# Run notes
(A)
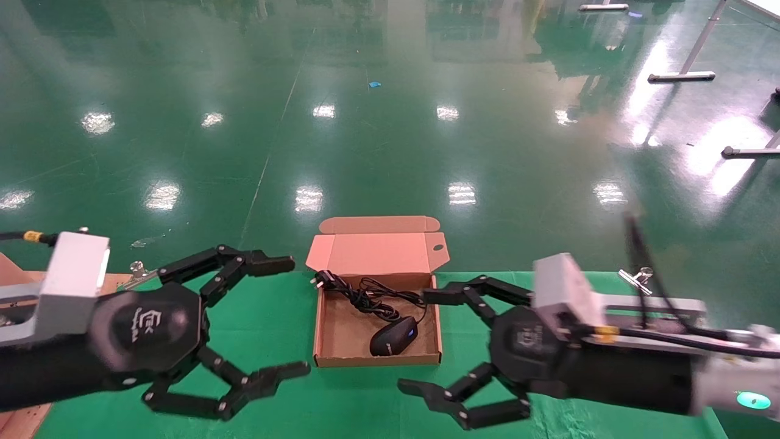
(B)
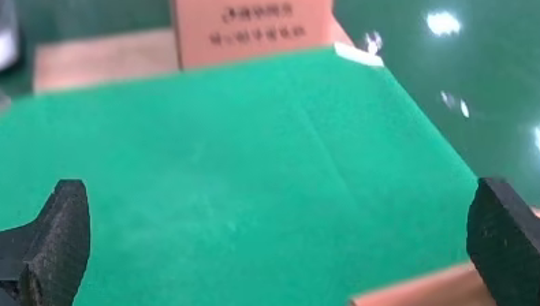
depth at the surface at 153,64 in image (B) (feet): 6.7
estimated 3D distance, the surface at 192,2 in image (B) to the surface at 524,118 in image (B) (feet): 3.3
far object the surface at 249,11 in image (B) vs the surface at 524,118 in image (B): surface at 524,118 in image (B)
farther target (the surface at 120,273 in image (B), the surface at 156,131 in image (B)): surface at 156,131 in image (B)
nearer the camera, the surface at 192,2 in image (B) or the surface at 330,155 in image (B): surface at 330,155 in image (B)
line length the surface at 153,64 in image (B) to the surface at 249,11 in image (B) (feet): 2.2
